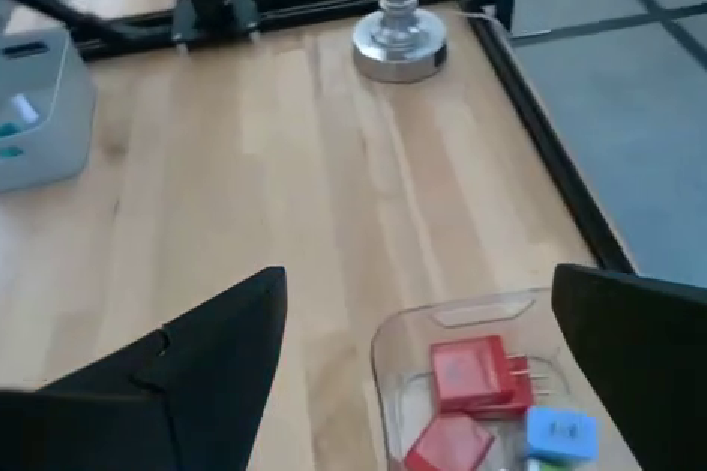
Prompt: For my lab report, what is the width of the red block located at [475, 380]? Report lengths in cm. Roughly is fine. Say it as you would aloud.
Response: six centimetres

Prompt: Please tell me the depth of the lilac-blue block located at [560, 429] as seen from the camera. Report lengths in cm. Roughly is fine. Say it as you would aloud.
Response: thirty-three centimetres

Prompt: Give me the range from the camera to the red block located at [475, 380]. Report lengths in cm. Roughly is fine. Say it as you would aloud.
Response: thirty-six centimetres

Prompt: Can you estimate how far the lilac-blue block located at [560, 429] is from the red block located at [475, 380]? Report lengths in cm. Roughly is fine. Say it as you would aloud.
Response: six centimetres

